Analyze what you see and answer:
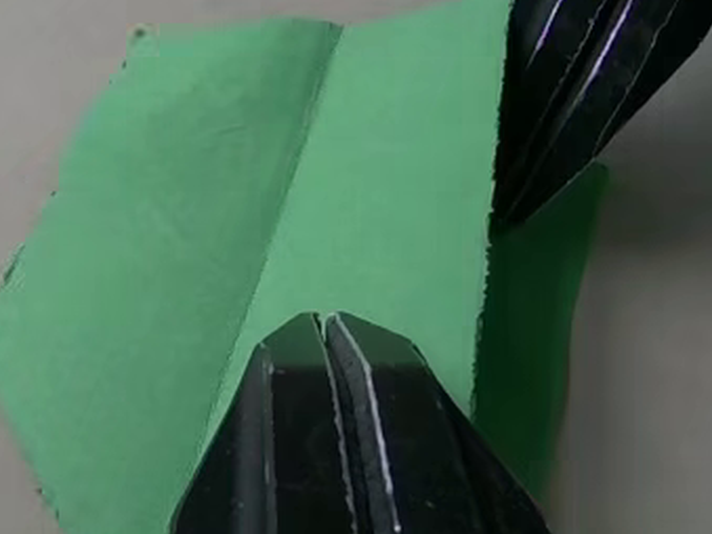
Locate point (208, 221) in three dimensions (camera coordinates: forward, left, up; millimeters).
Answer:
(127, 23, 7)

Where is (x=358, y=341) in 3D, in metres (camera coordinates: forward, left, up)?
(0.082, 0.000, -0.007)

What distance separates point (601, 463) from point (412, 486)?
0.075m

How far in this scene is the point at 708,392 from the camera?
141mm

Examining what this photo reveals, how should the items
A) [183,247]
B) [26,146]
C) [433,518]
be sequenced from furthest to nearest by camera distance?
1. [26,146]
2. [183,247]
3. [433,518]

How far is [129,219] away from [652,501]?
9.0cm

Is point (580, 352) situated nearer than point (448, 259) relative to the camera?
No

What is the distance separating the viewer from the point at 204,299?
11.9 centimetres

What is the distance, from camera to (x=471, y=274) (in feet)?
0.367

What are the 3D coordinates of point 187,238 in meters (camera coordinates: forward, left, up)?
(0.125, 0.026, 0.004)

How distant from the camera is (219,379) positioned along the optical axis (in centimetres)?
11.2

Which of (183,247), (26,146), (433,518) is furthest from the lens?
(26,146)

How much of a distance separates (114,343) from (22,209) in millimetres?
40

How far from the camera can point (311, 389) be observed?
72 millimetres

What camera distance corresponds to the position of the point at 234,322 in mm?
117

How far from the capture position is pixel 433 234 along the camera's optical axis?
4.63 inches

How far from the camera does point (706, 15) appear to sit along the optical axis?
13.5 centimetres

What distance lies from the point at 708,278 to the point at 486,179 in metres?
0.056

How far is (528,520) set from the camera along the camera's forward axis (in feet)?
0.215

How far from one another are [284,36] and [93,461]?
81 mm

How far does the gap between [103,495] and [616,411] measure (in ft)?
0.263

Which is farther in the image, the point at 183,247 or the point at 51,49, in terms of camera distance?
the point at 51,49

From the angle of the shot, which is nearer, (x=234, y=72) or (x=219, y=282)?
(x=219, y=282)
